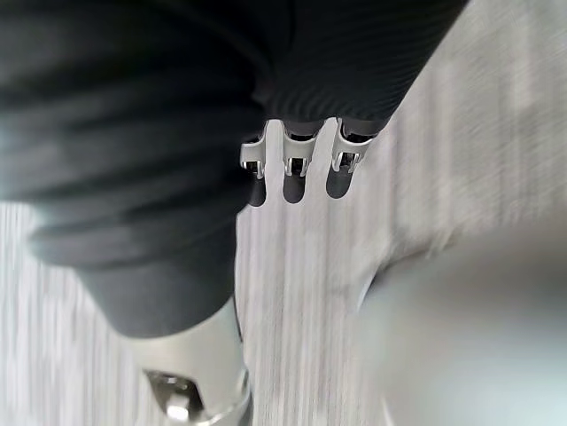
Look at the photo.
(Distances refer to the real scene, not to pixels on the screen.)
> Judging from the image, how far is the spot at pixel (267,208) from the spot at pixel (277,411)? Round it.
~50 cm
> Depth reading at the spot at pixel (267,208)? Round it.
~66 cm
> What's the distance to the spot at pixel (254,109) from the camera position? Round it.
~5 cm
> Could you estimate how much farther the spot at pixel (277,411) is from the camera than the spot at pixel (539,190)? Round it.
~21 cm
